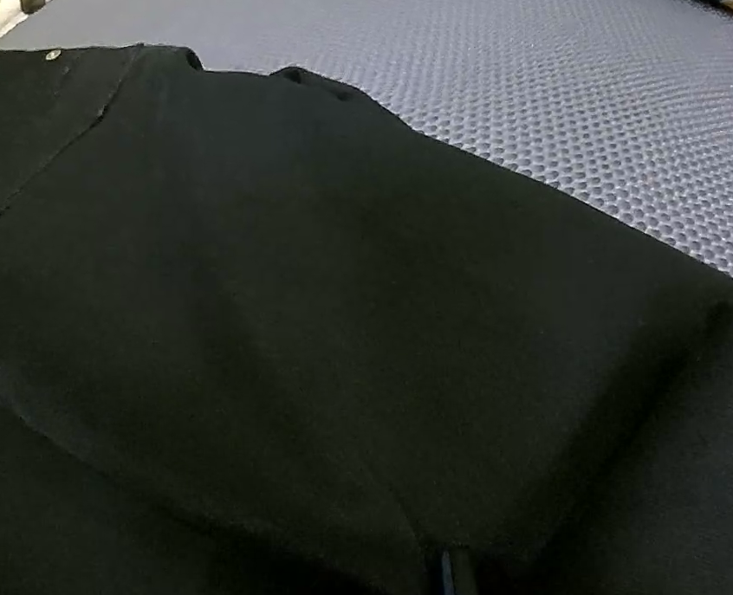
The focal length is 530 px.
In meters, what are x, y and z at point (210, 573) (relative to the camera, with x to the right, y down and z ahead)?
(-0.039, 0.064, 0.111)

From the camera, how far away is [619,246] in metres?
0.146

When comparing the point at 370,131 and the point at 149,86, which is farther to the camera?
the point at 149,86

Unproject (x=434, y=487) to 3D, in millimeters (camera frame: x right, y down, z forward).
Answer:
(15, 43, 115)

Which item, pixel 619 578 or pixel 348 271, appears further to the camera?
pixel 348 271

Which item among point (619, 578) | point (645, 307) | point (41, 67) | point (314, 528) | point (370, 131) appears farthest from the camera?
point (41, 67)

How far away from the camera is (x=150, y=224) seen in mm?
173

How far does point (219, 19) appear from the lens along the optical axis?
0.311 m

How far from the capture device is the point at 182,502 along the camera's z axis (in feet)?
0.390

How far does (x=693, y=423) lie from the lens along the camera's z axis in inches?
4.09

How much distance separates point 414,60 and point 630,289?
163 mm

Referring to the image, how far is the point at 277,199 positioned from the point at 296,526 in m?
0.104

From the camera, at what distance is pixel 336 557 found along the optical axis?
4.21 inches

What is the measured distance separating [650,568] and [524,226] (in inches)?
3.95

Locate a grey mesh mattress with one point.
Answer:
(596, 100)

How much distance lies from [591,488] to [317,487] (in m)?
0.064

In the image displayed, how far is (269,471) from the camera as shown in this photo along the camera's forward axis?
0.120 metres

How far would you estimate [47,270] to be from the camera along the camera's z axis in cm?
16.5
